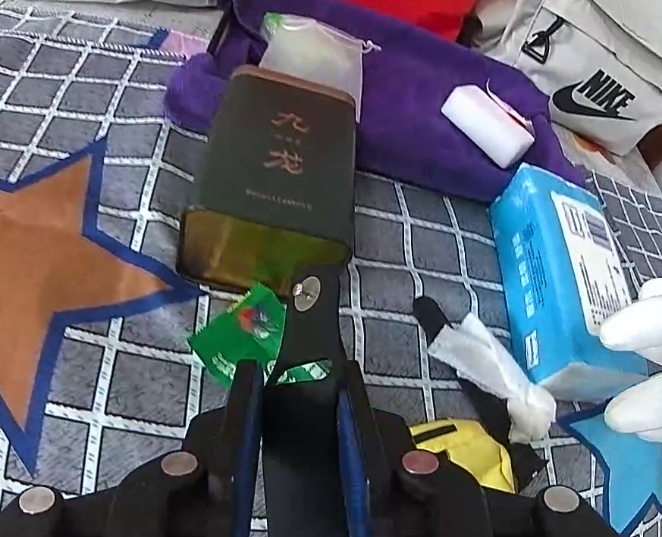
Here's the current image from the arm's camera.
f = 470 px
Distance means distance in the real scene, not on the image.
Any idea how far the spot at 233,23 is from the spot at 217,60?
approx 6.2 centimeters
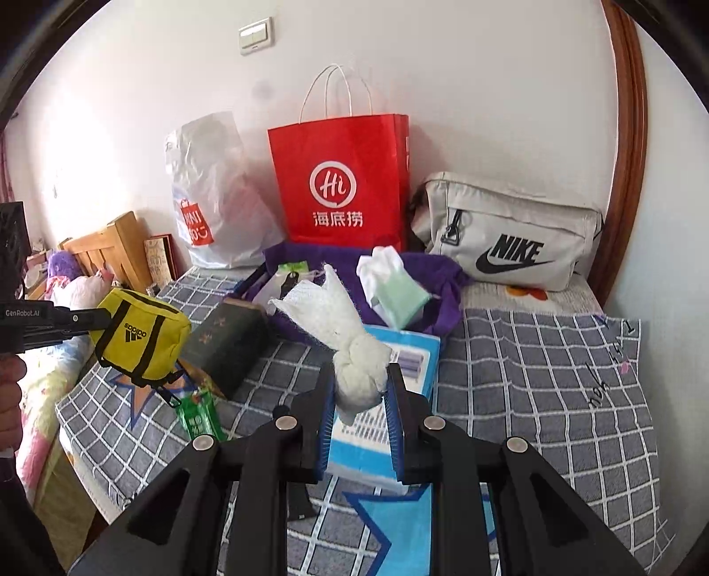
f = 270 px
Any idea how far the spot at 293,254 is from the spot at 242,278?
approx 11.4 centimeters
